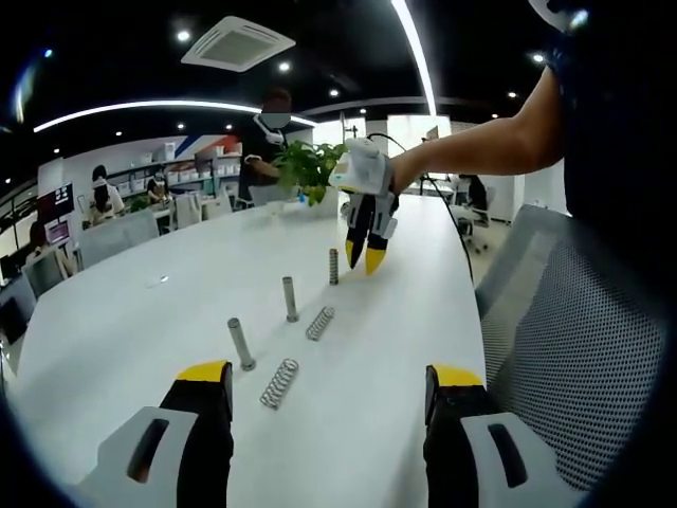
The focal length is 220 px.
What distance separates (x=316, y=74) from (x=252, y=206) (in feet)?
10.994

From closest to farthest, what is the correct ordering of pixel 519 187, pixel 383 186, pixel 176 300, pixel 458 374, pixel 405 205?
pixel 458 374
pixel 383 186
pixel 176 300
pixel 405 205
pixel 519 187

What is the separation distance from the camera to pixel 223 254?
0.527 metres

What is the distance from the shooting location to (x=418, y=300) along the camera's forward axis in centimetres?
30.5

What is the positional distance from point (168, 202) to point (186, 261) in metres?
2.553

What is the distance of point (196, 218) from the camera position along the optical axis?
2.378m

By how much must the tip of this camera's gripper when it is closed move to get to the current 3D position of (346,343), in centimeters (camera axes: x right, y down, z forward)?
(1.0, 3.0, 11.7)

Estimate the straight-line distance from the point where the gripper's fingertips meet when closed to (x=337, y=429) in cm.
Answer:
7.2

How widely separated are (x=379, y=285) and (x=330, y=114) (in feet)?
19.082

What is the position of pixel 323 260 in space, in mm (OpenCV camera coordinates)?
(-22, -3, 459)

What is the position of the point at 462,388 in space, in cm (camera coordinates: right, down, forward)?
(5.7, 5.6, 7.6)

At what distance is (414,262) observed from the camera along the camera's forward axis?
0.432 metres

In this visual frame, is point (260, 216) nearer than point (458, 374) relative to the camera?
No

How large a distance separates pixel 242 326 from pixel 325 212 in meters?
0.691

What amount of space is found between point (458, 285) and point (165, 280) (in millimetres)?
581

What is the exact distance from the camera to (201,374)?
8.2cm

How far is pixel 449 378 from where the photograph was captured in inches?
3.38

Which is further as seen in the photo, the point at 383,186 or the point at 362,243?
the point at 362,243

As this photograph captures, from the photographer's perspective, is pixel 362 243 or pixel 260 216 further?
pixel 260 216

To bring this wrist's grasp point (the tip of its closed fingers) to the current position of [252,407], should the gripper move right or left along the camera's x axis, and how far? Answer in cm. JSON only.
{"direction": "left", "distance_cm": 7.3}

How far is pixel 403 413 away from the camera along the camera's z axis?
145 millimetres

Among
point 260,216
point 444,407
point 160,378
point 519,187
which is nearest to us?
point 444,407

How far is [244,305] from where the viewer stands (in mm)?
307

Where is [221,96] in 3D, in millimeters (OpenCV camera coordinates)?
(-2147, -3171, 3015)

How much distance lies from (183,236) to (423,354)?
0.942 metres

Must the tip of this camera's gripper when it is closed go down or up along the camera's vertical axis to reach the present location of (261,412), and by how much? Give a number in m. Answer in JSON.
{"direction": "down", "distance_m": 0.066}

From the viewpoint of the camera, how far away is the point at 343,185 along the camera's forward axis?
0.937 ft
